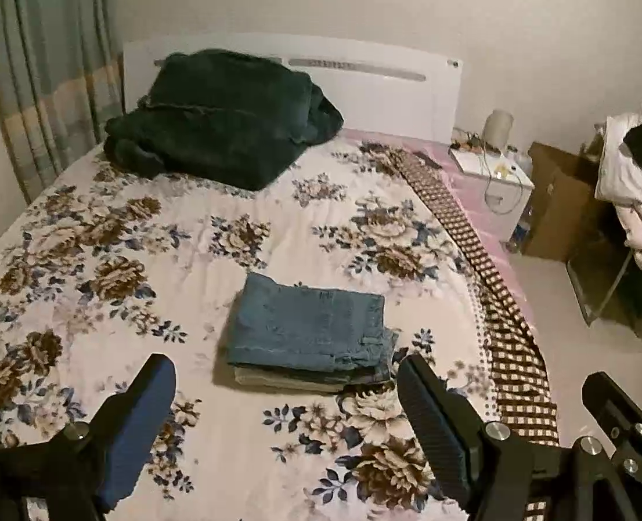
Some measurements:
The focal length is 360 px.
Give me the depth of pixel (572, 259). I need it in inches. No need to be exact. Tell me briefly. 78 inches or so.
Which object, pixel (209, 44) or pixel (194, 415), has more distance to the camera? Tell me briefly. Probably pixel (209, 44).
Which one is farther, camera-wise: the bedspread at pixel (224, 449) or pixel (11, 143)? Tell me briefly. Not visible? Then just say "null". The farther one is pixel (11, 143).
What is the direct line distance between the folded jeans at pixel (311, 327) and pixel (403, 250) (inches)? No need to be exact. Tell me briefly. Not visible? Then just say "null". 19 inches or so.
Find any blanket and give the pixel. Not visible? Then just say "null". (218, 124)
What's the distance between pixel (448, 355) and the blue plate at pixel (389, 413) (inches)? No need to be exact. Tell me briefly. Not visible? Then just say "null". null
